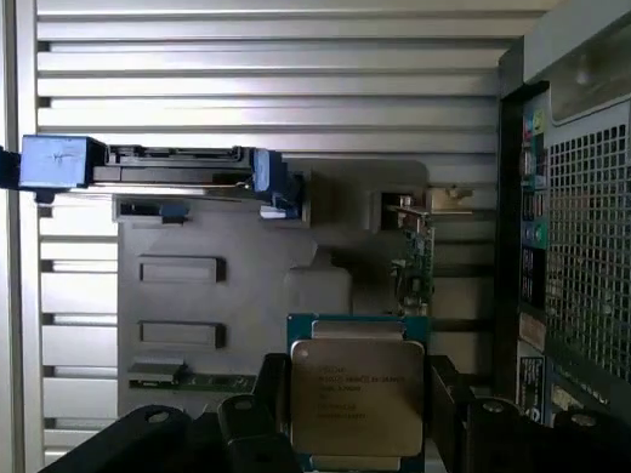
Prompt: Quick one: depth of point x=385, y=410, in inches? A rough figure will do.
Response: I'd estimate 6 in.

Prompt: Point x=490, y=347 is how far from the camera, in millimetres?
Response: Maybe 337 mm.

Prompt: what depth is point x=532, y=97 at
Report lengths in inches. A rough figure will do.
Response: 12 in.

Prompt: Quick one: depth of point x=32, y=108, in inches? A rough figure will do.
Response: The depth is 14 in.

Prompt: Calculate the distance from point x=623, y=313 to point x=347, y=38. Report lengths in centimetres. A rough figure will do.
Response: Roughly 24 cm.

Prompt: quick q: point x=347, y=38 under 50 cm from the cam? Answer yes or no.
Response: Yes

